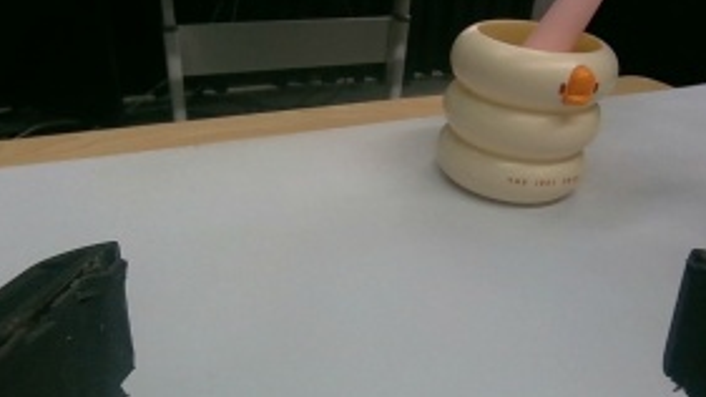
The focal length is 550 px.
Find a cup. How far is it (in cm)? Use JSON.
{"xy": [521, 96], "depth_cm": 31.5}
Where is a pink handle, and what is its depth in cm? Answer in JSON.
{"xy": [566, 18], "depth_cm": 33.3}
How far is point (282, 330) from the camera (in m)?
0.250
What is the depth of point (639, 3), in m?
1.165
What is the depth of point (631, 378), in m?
0.239
